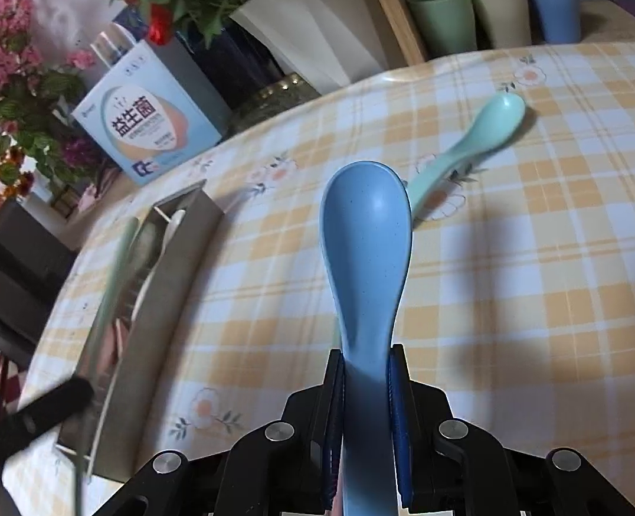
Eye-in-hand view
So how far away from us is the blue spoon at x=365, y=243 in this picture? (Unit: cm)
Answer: 14.0 cm
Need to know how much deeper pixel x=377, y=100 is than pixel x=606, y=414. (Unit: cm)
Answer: 23.5 cm
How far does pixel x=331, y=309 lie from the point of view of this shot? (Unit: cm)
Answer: 22.1 cm
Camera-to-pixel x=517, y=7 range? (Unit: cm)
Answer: 29.4 cm
